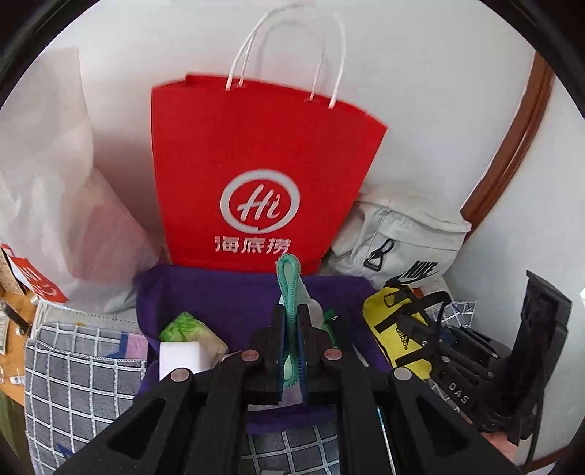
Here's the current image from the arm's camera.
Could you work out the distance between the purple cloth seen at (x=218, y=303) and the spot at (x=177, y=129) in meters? 0.228
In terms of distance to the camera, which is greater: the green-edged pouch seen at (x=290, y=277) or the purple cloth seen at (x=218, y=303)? purple cloth
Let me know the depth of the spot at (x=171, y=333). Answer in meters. 0.235
